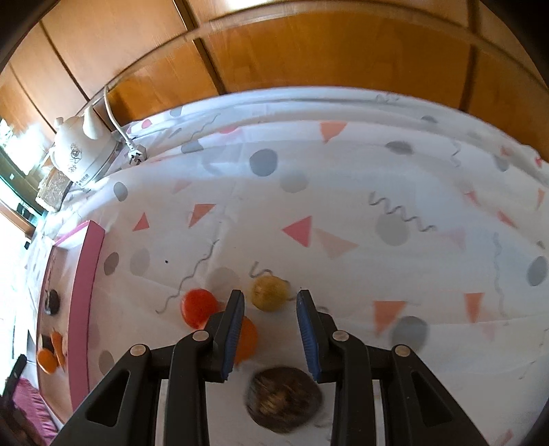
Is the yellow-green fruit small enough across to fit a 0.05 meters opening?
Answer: yep
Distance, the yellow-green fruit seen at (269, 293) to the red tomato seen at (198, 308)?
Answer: about 0.053 meters
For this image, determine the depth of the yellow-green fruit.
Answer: about 0.135 meters
